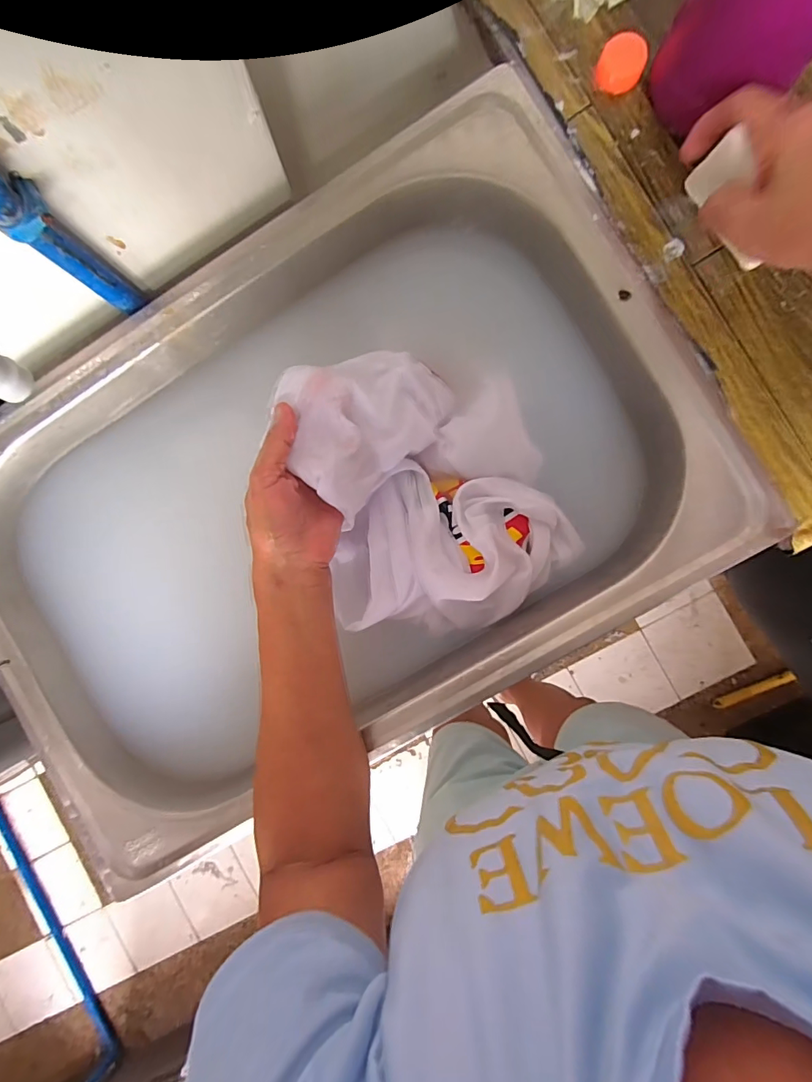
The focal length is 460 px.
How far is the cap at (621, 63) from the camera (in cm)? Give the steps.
Endpoints: (620, 31), (620, 96)
Physical span ≈ 4.6 cm
Span in the image = 96 - 31 = 65 px
Distance from the camera = focal length × physical span / span in the image = 460 × 4.6 / 65 = 32.6 cm
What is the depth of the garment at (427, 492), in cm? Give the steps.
Endpoints: (386, 352), (474, 629)
Physical span ≈ 22.9 cm
Span in the image = √((474 - 386)² + (629 - 352)²) = 291 px
Distance from the camera = focal length × physical span / span in the image = 460 × 22.9 / 291 = 36.2 cm
